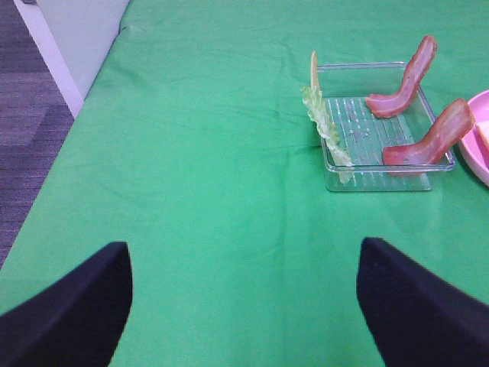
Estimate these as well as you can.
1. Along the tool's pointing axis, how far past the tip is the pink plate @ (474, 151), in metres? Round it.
0.32 metres
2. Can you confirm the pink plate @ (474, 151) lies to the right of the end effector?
Yes
